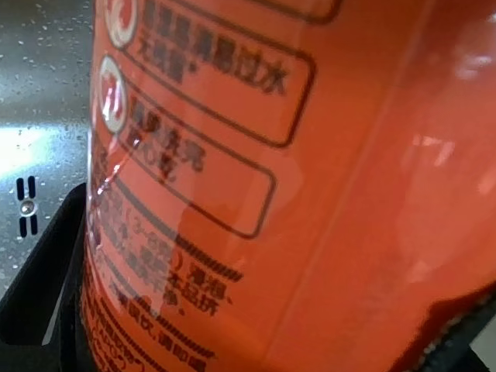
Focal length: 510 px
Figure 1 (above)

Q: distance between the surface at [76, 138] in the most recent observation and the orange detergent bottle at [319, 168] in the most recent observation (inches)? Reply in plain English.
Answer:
Around 13.8 inches.
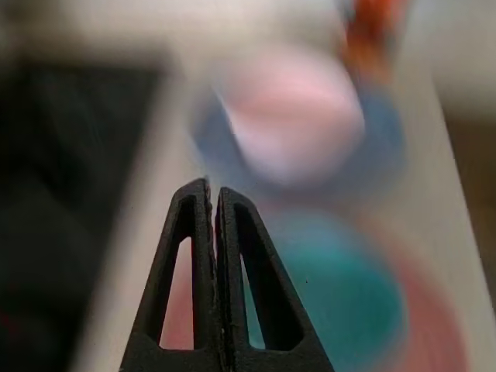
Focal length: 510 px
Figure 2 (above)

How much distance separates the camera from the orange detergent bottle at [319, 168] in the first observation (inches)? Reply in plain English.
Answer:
The depth is 1.9 inches.
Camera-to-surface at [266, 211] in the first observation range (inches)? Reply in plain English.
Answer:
2.0 inches or so.
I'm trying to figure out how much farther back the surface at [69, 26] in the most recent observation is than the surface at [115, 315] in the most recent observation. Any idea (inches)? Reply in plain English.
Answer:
Close to 11.7 inches.
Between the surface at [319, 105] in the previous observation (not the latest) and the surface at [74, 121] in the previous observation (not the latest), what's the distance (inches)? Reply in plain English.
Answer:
Looks like 13.7 inches.
